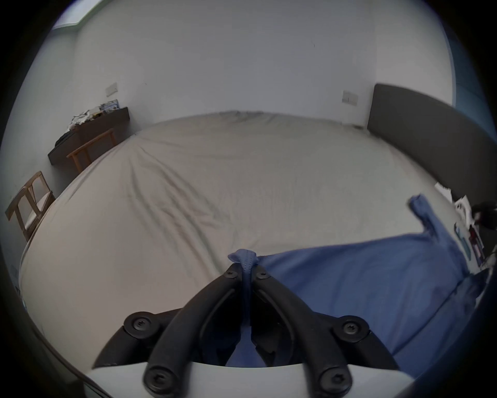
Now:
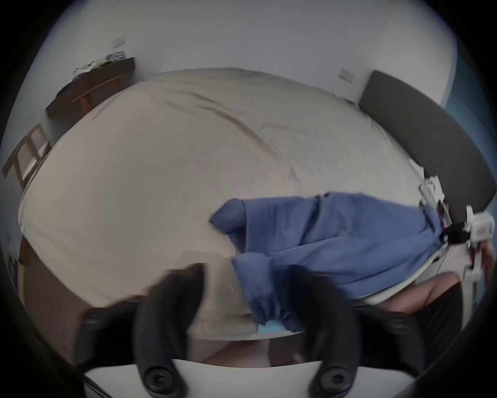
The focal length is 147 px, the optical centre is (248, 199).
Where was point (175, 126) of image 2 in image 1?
[133, 236]
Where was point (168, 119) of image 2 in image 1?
[128, 221]
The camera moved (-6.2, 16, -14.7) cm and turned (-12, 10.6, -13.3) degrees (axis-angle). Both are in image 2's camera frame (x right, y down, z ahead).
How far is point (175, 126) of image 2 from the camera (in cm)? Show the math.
Match in image 1: (133, 236)
Lens distortion: too large to triangulate
Depth by eye ≈ 31.7 cm
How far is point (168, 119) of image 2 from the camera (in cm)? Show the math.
Match in image 1: (128, 221)
Lens distortion: too large to triangulate
Depth by eye ≈ 33.0 cm
